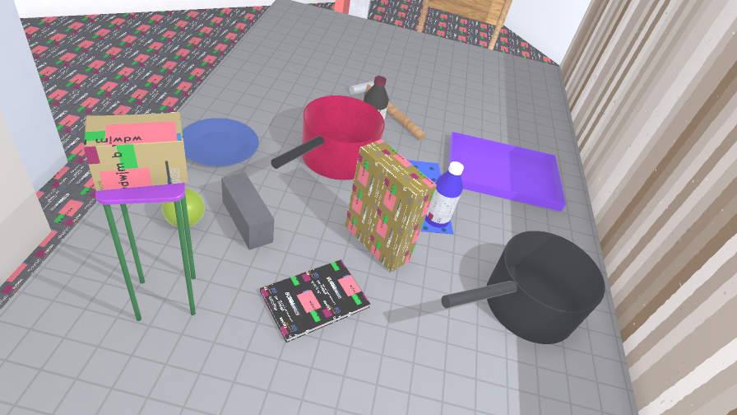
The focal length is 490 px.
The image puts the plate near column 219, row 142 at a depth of 1222 mm.
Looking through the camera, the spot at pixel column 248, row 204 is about 996 mm away.
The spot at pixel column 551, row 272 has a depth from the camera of 1076 mm.
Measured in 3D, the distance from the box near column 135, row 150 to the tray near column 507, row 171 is 987 mm.
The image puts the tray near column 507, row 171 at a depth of 1340 mm.
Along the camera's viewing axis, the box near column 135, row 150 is 627 mm out.
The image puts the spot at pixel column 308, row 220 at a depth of 1089 mm.
